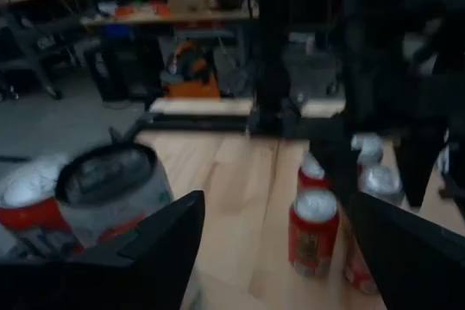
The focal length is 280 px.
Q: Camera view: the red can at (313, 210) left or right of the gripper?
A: The side of the gripper that the red can at (313, 210) is on is the right.
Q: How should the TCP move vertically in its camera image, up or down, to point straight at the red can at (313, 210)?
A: Pointing the TCP at the red can at (313, 210) means moving it in the image down.
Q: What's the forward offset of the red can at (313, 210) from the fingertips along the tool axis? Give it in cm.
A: In the pointing direction, the distance still to close between the jaws and the red can at (313, 210) is 20.9 cm.
